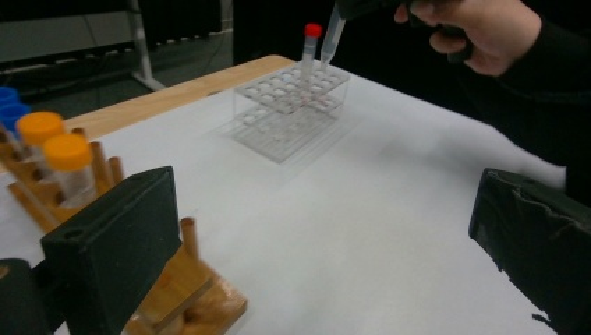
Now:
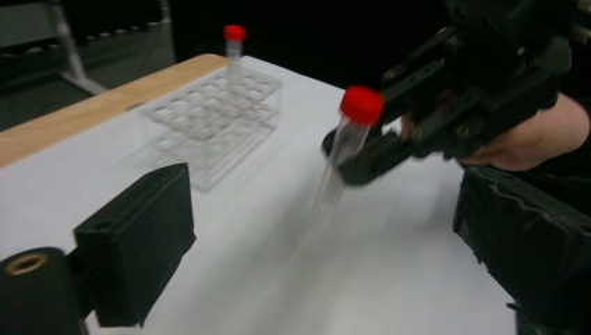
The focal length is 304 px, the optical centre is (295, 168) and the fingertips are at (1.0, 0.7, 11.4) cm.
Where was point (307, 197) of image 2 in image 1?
[366, 177]
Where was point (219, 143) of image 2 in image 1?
[294, 122]
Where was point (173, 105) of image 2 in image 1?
[260, 86]
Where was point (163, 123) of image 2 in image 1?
[253, 99]
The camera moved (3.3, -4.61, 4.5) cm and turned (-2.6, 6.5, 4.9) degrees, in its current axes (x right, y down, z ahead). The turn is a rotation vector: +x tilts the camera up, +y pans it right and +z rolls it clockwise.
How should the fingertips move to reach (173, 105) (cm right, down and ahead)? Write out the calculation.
Match in image 1: (260, 86)
Lens distortion: small
Corrected for the turn = (260, 86) rotated by (2.6, -6.5, -4.9) degrees = (216, 74)
Shift in x = 216 - 173 = 43 px
Pixels from centre = 216 - 295 = -79 px
Depth = (focal length * move right - pixels from centre * move ahead) / shift = (304 * 3.3 - (-79) * 4.5) / 43 = (1003.2 - (-355.5)) / 43 = 1358.7 / 43 = 31.6 cm
Right of the camera = (x - centre x) * depth / focal length = (173 - 295) * 31.6 / 304 = -12.7 cm
Down from the camera = (y - centre y) * depth / focal length = (105 - 168) * 31.6 / 304 = -6.5 cm
From the fingertips = (right, down, depth) - fingertips = (-12.7, -6.5, 31.6) - (1.0, 0.7, 11.4) = (-13.7, -7.2, 20.2) cm
If I closed now, would that point be between the fingertips? no
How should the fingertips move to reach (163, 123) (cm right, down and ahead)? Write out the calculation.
Match in image 1: (253, 99)
Lens distortion: small
Corrected for the turn = (253, 99) rotated by (2.6, -6.5, -4.9) degrees = (210, 88)
Shift in x = 210 - 163 = 47 px
Pixels from centre = 210 - 295 = -85 px
Depth = (focal length * move right - pixels from centre * move ahead) / shift = (304 * 3.3 - (-85) * 4.5) / 47 = (1003.2 - (-382.5)) / 47 = 1385.7 / 47 = 29.5 cm
Right of the camera = (x - centre x) * depth / focal length = (163 - 295) * 29.5 / 304 = -12.8 cm
Down from the camera = (y - centre y) * depth / focal length = (123 - 168) * 29.5 / 304 = -4.4 cm
From the fingertips = (right, down, depth) - fingertips = (-12.8, -4.4, 29.5) - (1.0, 0.7, 11.4) = (-13.8, -5.1, 18.1) cm
If I closed now, would that point be between the fingertips? no
